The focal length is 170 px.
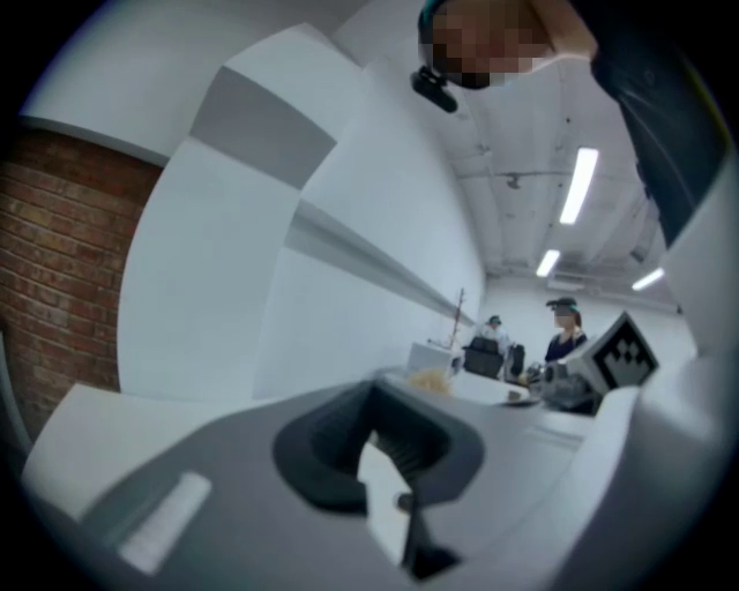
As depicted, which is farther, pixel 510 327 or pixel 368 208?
pixel 510 327

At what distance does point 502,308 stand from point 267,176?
542.1 centimetres

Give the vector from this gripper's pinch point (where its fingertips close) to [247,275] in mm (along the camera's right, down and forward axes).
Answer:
(-333, -106, 298)

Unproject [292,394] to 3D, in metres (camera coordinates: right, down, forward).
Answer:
(-0.351, 0.454, 0.695)

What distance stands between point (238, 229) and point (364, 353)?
0.901 metres

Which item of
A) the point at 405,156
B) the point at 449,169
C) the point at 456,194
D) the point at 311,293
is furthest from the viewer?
the point at 456,194

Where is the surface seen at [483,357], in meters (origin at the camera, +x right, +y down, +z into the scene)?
(1.185, 0.653, 1.577)

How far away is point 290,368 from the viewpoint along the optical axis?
680 mm

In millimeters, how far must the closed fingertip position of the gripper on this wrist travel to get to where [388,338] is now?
1133

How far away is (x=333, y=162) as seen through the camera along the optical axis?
1.813ft

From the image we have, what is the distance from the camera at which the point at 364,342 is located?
101.8 centimetres

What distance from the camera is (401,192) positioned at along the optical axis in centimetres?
89.5

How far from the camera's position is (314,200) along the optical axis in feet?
1.738

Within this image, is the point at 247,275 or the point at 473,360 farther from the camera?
the point at 473,360

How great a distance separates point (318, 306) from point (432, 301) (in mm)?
1315

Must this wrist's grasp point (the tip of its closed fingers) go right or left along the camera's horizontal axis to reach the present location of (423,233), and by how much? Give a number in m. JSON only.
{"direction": "right", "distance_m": 0.362}

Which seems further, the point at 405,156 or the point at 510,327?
the point at 510,327

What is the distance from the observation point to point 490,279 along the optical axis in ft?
14.574

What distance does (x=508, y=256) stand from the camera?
3.357m

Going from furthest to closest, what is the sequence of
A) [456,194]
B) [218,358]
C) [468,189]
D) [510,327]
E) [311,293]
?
[510,327]
[468,189]
[456,194]
[311,293]
[218,358]

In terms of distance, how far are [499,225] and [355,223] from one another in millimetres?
2950

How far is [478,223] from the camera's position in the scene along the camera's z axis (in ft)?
8.423

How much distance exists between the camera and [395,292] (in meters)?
1.201

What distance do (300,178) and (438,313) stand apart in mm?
1864

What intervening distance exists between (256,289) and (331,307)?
1.345 ft

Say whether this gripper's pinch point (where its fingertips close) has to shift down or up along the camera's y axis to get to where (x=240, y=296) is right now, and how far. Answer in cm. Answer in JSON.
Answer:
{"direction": "up", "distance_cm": 5.0}

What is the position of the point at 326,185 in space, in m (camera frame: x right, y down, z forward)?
(-0.155, -0.392, 0.552)
